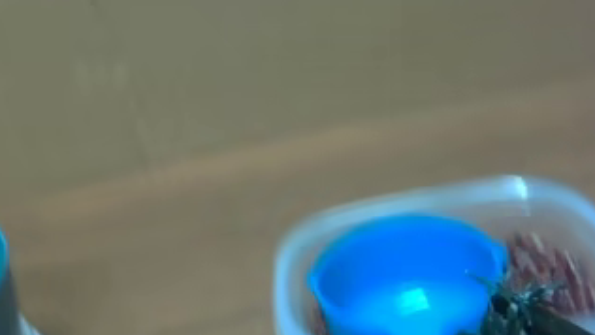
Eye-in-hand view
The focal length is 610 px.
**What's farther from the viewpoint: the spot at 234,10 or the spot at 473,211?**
The spot at 234,10.

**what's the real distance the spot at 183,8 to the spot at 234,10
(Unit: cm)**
Around 5.1 cm.

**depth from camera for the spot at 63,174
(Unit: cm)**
Around 66.3 cm.

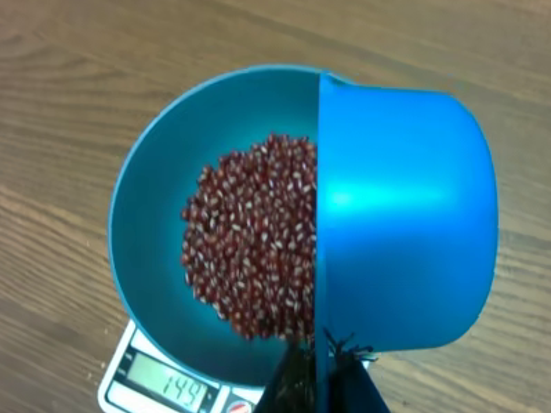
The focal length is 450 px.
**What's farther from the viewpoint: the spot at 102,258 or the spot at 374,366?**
The spot at 102,258.

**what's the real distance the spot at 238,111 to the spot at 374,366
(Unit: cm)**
Around 19.1 cm.

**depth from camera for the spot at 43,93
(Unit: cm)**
Around 38.9 cm.

